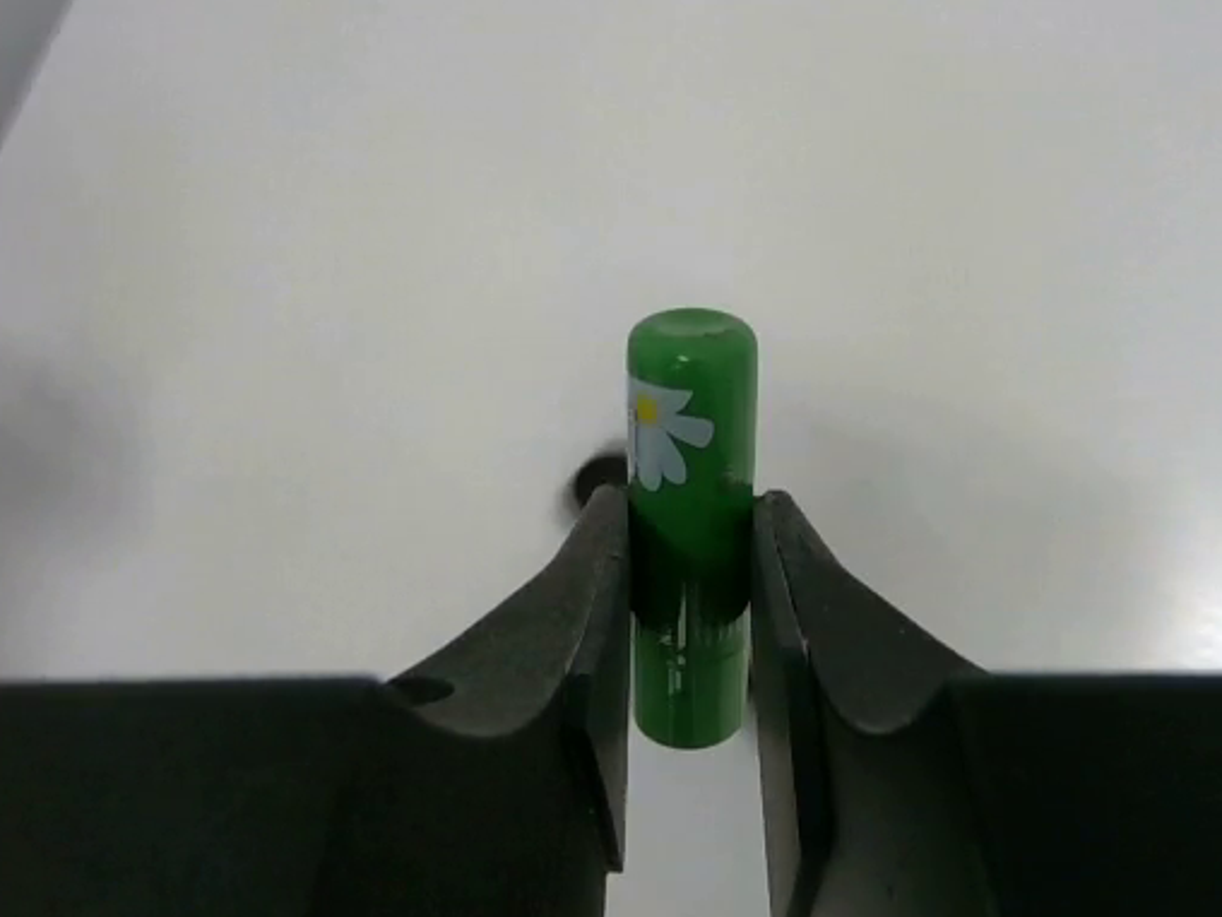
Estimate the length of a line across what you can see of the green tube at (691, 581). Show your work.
Real size ~ 6.5 cm
Opposite edges: (691, 309), (691, 747)
Size in the image = 747 - 309 = 438 px
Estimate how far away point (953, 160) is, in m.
0.314
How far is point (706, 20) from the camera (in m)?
0.360
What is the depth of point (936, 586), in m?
0.293
